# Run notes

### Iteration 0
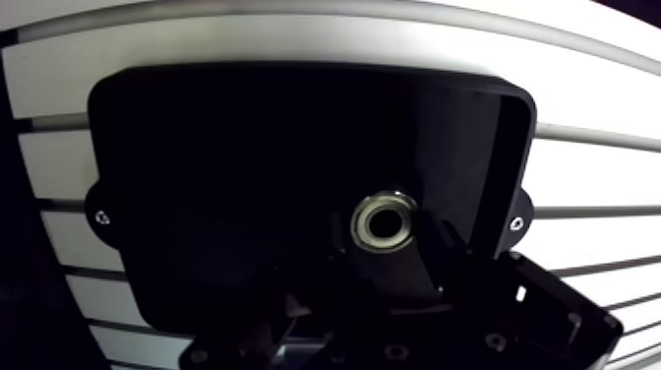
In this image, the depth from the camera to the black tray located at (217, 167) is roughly 160 millimetres.
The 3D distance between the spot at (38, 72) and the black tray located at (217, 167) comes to 111 millimetres.
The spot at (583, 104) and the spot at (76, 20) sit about 263 millimetres from each other.
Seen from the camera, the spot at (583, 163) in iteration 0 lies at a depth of 179 millimetres.

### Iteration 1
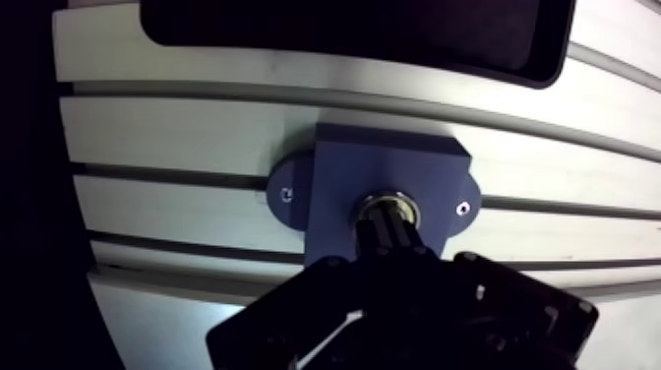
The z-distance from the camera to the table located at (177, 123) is 186 millimetres.
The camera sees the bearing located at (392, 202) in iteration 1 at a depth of 177 millimetres.
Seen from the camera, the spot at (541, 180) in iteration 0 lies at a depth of 183 millimetres.

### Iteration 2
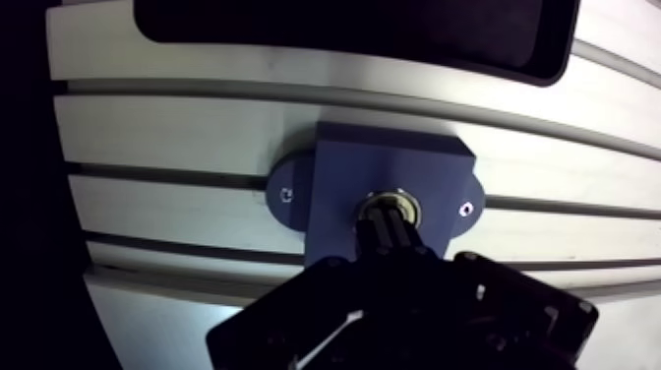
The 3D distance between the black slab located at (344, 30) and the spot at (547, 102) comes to 119 millimetres.
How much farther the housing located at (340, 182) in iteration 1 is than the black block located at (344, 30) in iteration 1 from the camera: 26 millimetres.
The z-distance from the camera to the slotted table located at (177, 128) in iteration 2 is 182 millimetres.
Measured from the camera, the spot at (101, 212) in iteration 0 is 174 millimetres away.
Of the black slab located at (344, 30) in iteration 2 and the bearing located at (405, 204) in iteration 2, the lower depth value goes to the black slab.
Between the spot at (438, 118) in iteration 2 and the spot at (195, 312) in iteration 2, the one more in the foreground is the spot at (438, 118) in iteration 2.
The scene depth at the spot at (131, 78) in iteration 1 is 173 millimetres.
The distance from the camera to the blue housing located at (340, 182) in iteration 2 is 172 millimetres.
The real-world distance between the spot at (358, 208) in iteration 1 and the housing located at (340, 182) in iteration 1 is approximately 16 millimetres.
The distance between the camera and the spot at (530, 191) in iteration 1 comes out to 207 millimetres.
